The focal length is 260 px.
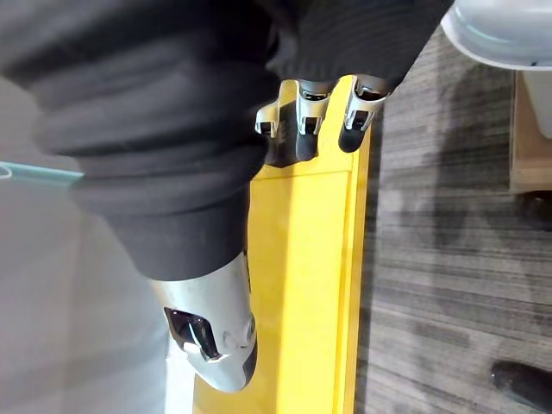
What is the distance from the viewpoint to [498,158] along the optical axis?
51.8 centimetres

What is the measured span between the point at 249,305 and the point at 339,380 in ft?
1.747

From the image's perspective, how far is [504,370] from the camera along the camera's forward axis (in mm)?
483

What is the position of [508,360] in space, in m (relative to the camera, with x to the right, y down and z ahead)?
(0.455, 0.274, 0.485)

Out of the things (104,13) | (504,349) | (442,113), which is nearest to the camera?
(104,13)

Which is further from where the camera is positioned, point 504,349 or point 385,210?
point 385,210

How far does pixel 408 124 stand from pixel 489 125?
159 mm

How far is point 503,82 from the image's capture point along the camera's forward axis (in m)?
0.517

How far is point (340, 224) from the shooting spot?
1.685ft

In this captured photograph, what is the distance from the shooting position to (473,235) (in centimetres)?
53.6

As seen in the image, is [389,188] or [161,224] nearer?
[161,224]

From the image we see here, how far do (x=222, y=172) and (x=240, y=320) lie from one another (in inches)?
2.12

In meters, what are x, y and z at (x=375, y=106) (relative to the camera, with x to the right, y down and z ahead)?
(0.055, -0.057, 0.135)

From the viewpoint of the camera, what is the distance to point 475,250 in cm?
53.3

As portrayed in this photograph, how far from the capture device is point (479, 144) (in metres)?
0.539

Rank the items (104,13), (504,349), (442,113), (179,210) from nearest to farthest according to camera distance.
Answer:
(104,13)
(179,210)
(504,349)
(442,113)

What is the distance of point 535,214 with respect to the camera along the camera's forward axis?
0.473 meters

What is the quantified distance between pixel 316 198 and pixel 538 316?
0.455 m

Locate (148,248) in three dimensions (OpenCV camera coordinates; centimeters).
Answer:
(-3.1, 0.8, 6.7)

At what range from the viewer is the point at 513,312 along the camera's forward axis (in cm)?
48.7

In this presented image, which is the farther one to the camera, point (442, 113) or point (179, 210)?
point (442, 113)

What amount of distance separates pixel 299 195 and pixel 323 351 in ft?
1.068

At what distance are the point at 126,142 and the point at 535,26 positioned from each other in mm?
222
